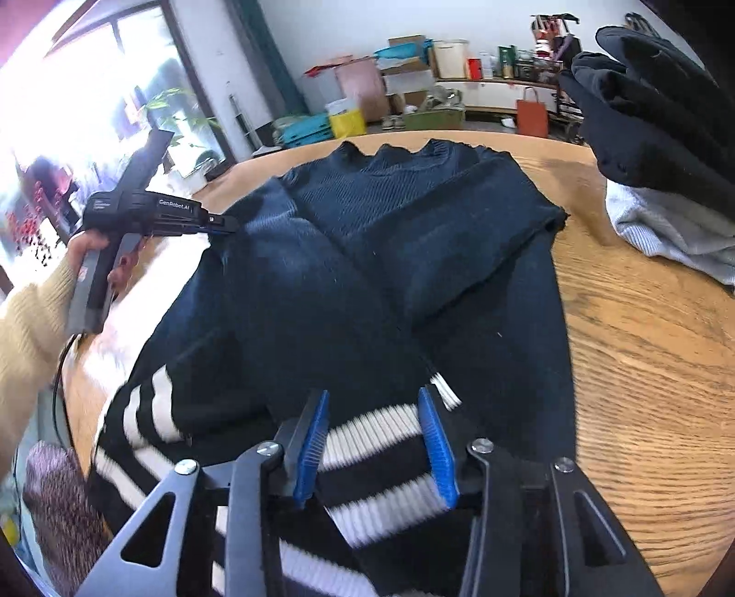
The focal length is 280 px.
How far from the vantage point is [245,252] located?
0.213 m

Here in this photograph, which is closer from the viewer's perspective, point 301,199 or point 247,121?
point 301,199

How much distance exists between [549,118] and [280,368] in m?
2.167

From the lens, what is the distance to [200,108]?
5.543ft

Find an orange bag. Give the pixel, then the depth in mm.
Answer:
(532, 119), 1245 mm

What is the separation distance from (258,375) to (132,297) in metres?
0.342

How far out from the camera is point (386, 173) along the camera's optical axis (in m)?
0.278

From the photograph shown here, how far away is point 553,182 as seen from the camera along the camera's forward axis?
0.746ft

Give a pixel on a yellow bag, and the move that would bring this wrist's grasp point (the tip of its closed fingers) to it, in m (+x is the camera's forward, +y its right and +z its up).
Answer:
(347, 121), offset (1.743, -0.166, 1.648)

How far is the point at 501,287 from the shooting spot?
14.9cm

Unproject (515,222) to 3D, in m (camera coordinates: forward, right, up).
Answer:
(0.169, 0.102, 0.068)

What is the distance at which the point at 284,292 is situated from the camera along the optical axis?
169mm

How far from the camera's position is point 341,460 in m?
0.104

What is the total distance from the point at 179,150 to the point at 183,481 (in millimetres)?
2897

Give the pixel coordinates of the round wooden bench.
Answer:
(643, 368)

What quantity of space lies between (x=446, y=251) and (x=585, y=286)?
0.317 ft

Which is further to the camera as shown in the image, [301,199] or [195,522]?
[301,199]

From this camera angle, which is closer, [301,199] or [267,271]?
[267,271]

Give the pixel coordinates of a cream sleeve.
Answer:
(28, 330)

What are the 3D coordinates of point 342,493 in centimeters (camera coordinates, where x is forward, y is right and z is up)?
(9.5, -1.0, -6.7)

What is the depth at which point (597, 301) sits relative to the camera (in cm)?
13.2

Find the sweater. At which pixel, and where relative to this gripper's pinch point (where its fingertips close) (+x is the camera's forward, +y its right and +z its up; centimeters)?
(368, 284), offset (2.8, -0.1, 5.7)
